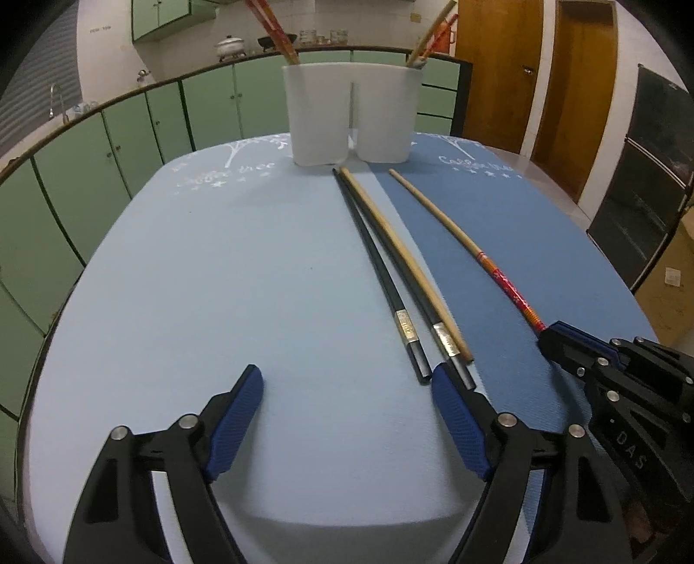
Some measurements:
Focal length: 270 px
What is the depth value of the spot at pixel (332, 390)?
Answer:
11.8 centimeters.
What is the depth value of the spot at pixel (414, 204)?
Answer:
22.4 centimeters.
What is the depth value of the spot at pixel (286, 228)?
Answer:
19.8 centimeters.
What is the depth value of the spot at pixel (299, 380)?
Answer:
12.1 centimeters.
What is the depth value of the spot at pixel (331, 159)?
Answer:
27.6 centimeters.
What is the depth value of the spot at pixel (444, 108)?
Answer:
145.4 centimeters.
